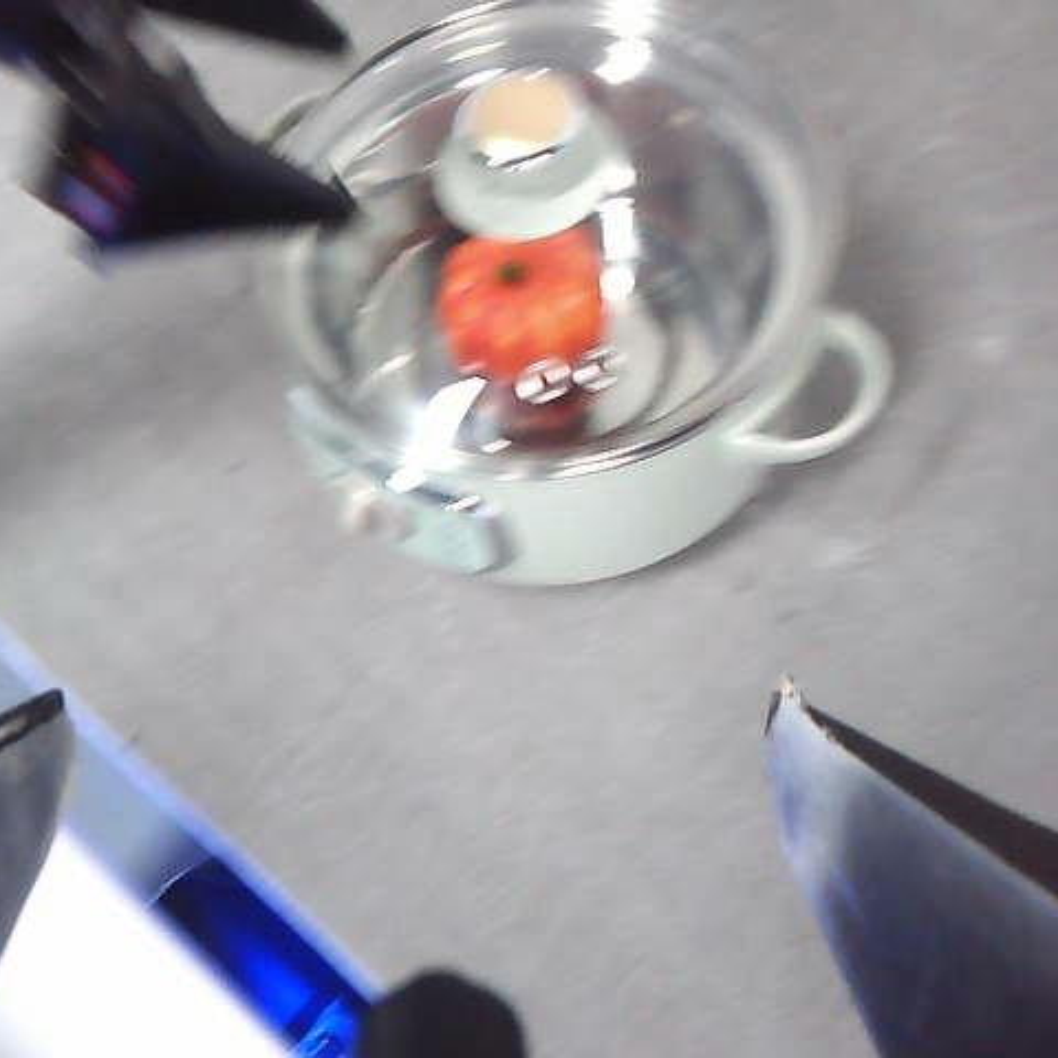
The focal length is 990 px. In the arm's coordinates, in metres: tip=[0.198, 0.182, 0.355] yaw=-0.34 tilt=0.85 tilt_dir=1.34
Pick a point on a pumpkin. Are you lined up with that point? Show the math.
Pumpkin: at (523, 300)
Going straight down, the gripper lands at: (506, 941)
Error right in the picture ≈ 0.020 m
Error up in the picture ≈ 0.255 m
Picture right, in the arm's axes = (cos(yaw), sin(yaw)) = (cos(-0.34), sin(-0.34)) = (0.943, -0.333)
Picture up, in the arm's axes = (-sin(yaw), cos(yaw)) = (0.333, 0.943)
Move = error right · picture right + error up · picture up = 0.020 · (0.943, -0.333) + 0.255 · (0.333, 0.943) = (0.104, 0.234) m
New position = tip + move = (0.198, 0.182) + (0.104, 0.234) = (0.302, 0.416) m
Length of the move = √(0.104² + 0.234²) = 0.256 m
Lined up (within 0.02 m)? 0.256 ≥ 0.02, so no
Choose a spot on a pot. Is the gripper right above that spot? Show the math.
Pot: at (627, 516)
Going straight down, the gripper lands at: (506, 941)
Error right in the picture ≈ 0.059 m
Error up in the picture ≈ 0.155 m
Picture right, in the arm's axes = (cos(yaw), sin(yaw)) = (cos(-0.34), sin(-0.34)) = (0.943, -0.333)
Picture up, in the arm's axes = (-sin(yaw), cos(yaw)) = (0.333, 0.943)
Move = error right · picture right + error up · picture up = 0.059 · (0.943, -0.333) + 0.155 · (0.333, 0.943) = (0.107, 0.127) m
New position = tip + move = (0.198, 0.182) + (0.107, 0.127) = (0.305, 0.309) m
Length of the move = √(0.107² + 0.127²) = 0.166 m
Lined up (within 0.02 m)? 0.166 ≥ 0.02, so no
